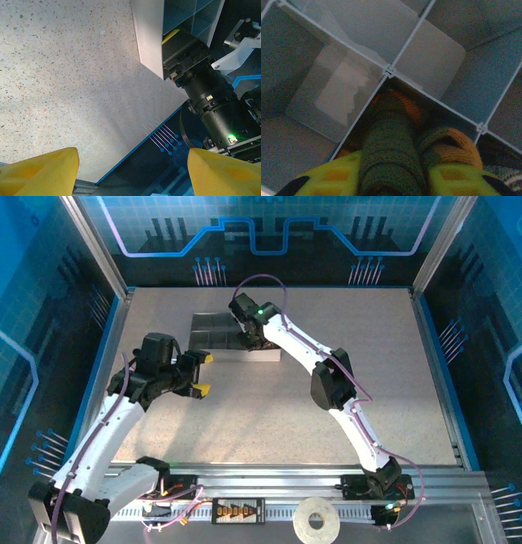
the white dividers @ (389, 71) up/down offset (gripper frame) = Up 4.7 cm.
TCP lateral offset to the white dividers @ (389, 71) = Left 0.3 cm.
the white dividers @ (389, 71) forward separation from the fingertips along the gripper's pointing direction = 1.6 cm.
